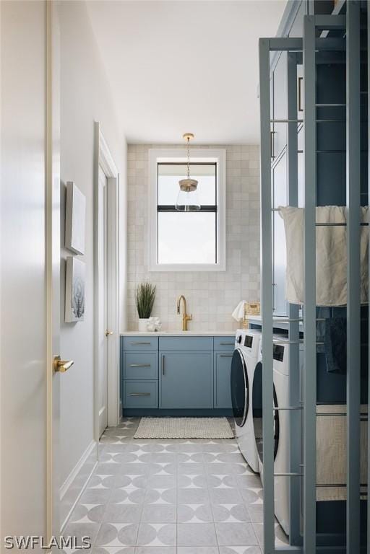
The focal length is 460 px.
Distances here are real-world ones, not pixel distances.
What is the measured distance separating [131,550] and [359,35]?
2301 mm

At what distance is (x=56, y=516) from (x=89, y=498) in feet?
3.70

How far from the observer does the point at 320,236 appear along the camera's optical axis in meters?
1.84

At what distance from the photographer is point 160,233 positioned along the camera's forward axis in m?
5.12

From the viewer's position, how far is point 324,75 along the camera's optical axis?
2004 millimetres

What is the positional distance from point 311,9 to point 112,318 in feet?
9.21

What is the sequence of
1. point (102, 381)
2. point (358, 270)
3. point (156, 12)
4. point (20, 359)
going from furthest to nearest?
point (102, 381), point (156, 12), point (358, 270), point (20, 359)

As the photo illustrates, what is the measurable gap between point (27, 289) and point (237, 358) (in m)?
2.35

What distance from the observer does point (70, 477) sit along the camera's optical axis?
2.35 metres

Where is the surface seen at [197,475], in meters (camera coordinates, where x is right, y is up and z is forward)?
(0.08, -1.25, 2.92)

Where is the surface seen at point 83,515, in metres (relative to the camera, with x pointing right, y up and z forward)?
(-0.52, -1.21, 2.36)

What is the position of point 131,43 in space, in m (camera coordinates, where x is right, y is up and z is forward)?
(-0.36, 1.55, 3.08)

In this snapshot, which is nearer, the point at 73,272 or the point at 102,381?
the point at 73,272

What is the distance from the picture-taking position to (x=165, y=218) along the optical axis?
5125 millimetres

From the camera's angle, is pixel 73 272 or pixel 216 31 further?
pixel 216 31

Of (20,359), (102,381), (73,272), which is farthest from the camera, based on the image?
(102,381)

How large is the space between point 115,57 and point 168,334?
7.80 ft

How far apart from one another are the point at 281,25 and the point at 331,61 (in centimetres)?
89

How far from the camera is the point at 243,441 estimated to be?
10.7ft

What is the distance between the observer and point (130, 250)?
16.5 ft

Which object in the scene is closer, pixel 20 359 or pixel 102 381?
pixel 20 359

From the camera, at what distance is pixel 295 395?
2023 millimetres

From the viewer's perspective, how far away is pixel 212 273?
502 cm
